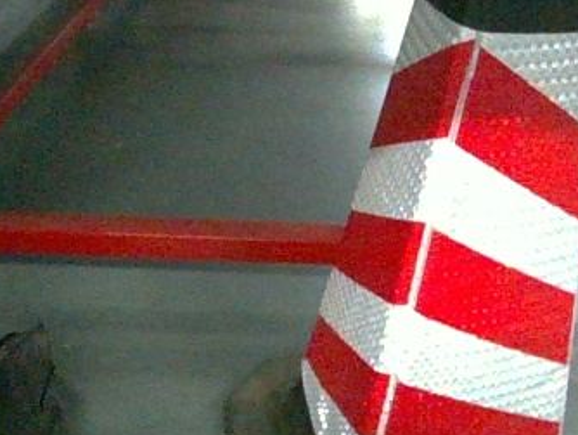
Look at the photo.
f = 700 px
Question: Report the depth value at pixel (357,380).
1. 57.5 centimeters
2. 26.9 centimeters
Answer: 1

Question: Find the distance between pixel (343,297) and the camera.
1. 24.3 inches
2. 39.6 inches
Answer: 1

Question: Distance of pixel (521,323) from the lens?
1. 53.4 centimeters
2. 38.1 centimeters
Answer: 1

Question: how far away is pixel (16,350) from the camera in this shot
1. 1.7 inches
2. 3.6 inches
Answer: 2

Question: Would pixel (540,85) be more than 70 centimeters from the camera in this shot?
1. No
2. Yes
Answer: 1

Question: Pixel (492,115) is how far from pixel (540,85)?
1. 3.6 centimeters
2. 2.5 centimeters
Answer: 1

